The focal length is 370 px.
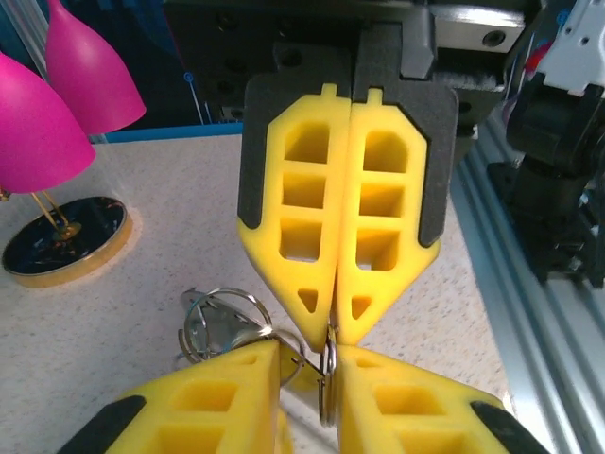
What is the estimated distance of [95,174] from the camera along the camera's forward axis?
627 millimetres

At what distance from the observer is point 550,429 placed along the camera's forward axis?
10.07 inches

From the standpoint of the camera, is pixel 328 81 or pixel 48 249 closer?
pixel 328 81

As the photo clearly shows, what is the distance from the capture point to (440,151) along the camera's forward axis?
0.288 feet

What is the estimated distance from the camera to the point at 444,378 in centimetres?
7.1

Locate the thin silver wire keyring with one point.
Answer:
[327, 378]

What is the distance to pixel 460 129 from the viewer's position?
0.435 feet

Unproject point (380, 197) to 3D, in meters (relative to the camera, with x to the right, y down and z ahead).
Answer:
(0.020, -0.007, 0.093)

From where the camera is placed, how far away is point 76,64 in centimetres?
36.4

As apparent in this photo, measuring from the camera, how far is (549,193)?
1.222 ft

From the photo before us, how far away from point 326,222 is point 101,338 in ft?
1.188

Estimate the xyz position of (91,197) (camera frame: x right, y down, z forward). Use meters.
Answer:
(-0.332, -0.046, 0.574)

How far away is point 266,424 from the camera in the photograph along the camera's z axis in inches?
2.50

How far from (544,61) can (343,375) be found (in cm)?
37.4

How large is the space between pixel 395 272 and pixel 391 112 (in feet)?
0.127

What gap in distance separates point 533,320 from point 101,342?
40.5 centimetres

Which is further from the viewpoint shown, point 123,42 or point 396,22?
point 123,42

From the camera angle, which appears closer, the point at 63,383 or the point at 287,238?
the point at 287,238
